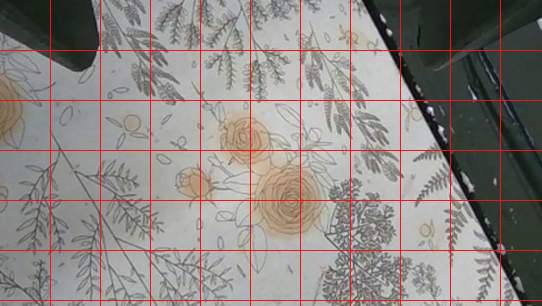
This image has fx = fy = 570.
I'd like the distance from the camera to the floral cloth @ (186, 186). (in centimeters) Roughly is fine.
Roughly 31 cm from the viewpoint.
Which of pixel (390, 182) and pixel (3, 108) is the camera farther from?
It's pixel (390, 182).
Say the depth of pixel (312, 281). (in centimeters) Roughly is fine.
32 cm from the camera.
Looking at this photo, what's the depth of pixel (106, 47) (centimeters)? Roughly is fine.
30 cm.
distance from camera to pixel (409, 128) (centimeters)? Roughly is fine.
The camera is 36 cm from pixel (409, 128).
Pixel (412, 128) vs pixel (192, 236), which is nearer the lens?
Pixel (192, 236) sits closer.
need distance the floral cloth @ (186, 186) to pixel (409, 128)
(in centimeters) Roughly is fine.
Looks like 15 cm.
